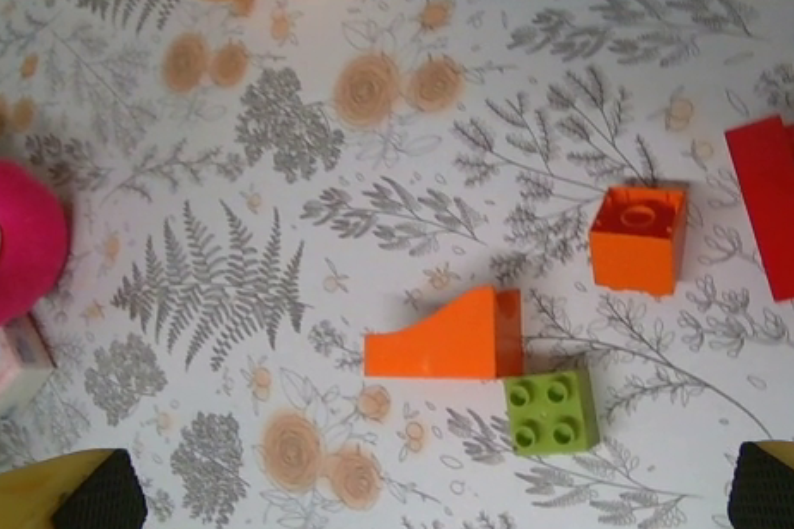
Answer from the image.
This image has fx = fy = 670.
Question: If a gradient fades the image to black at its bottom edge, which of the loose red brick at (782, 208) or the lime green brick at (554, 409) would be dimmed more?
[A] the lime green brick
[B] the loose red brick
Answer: A

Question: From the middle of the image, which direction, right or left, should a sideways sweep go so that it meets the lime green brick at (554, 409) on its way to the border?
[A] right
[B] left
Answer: A

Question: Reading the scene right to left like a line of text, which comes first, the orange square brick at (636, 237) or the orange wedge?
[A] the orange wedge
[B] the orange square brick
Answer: B

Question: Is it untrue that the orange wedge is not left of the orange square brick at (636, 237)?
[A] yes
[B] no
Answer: A

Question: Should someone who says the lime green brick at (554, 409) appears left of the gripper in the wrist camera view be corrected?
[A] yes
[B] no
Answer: A

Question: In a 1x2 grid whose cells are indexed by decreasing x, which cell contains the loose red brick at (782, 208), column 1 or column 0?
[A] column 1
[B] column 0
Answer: B

